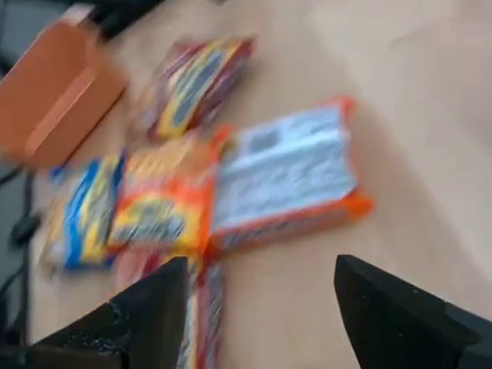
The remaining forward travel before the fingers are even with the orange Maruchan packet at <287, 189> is 0.18 metres.
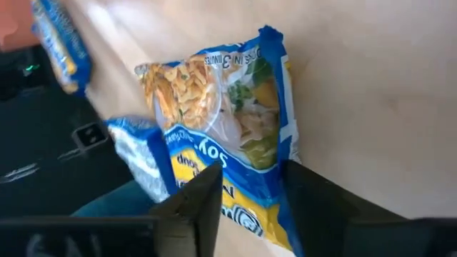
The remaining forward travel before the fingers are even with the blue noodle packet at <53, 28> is 0.25 metres.
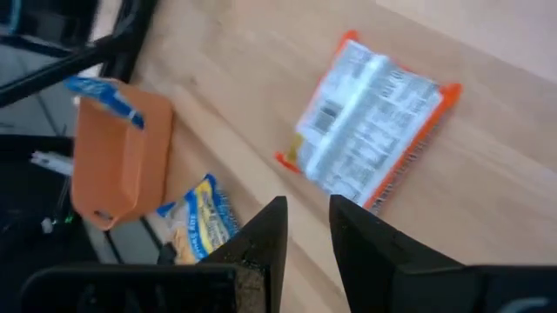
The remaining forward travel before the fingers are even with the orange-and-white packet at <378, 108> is 0.13 metres.
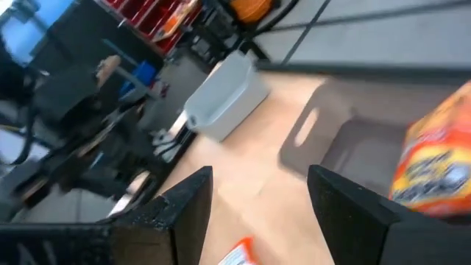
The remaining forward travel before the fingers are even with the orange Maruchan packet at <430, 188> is 0.07 metres.
